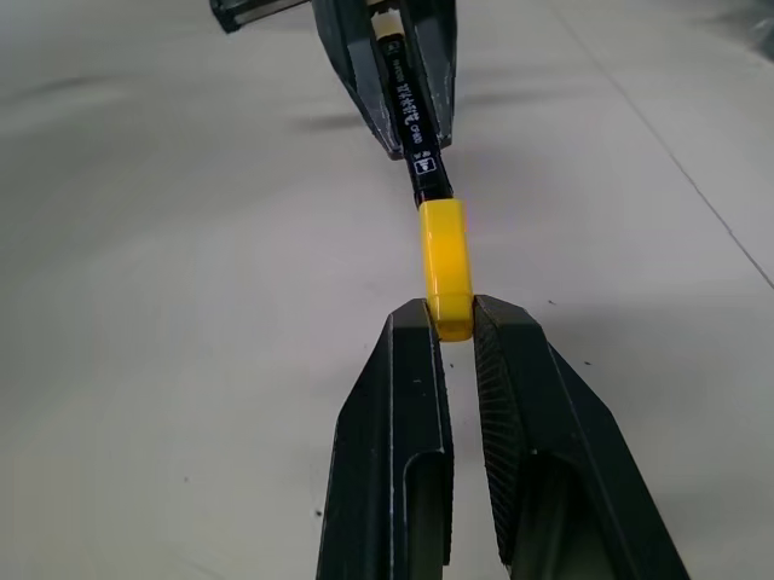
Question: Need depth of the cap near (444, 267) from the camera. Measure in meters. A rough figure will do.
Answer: 0.10 meters

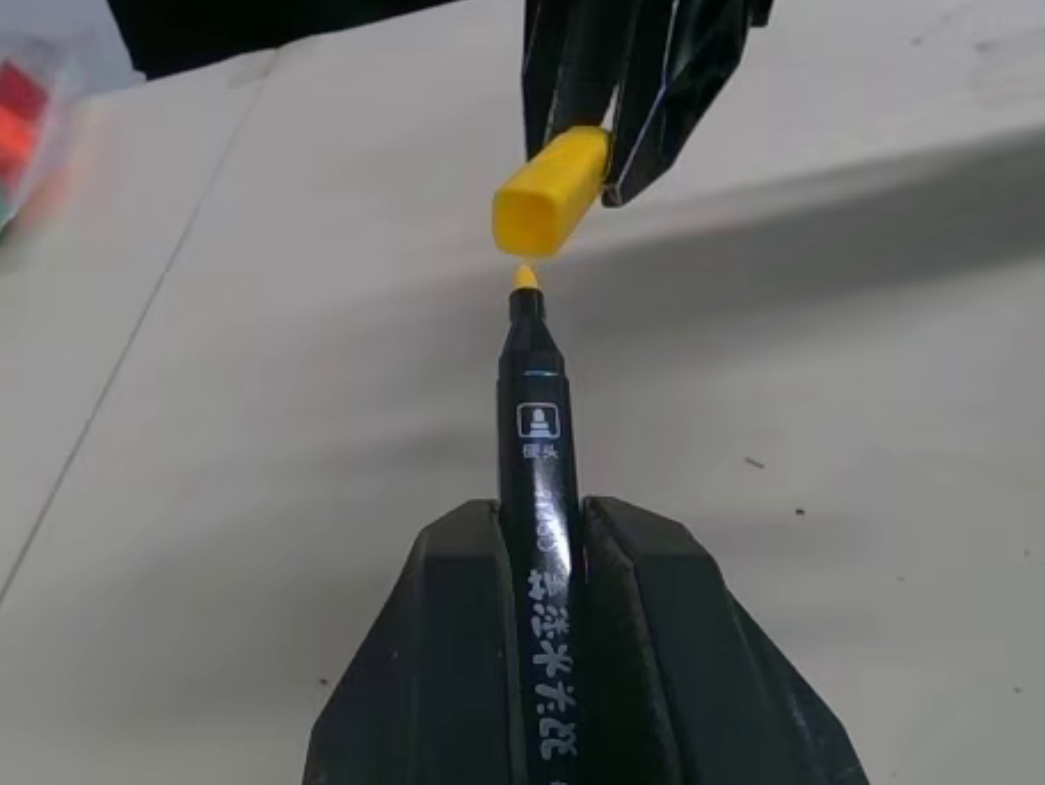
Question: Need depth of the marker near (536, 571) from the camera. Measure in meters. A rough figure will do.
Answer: 0.09 meters

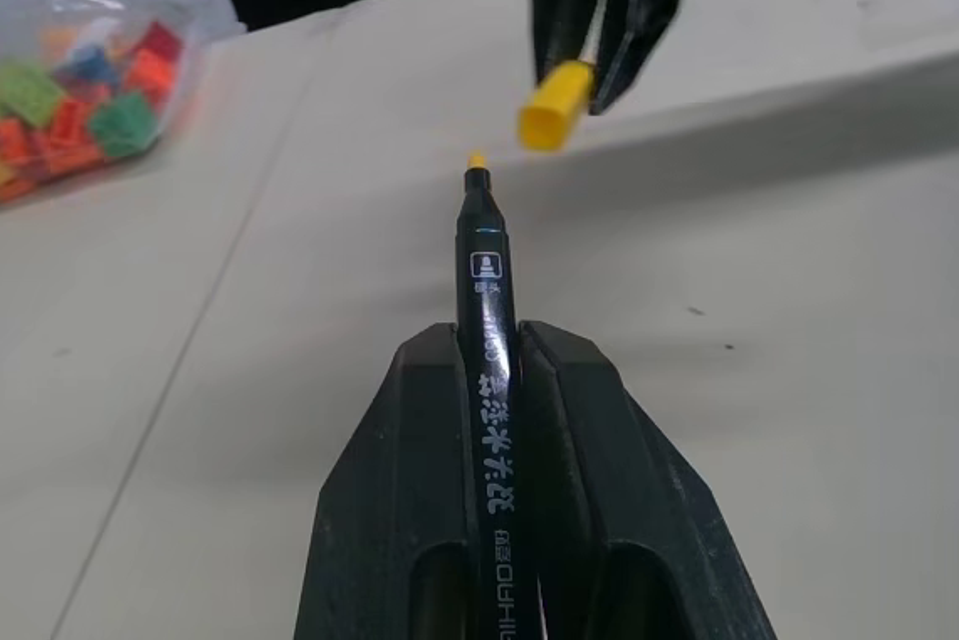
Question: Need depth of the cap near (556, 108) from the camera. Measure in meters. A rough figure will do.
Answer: 0.14 meters

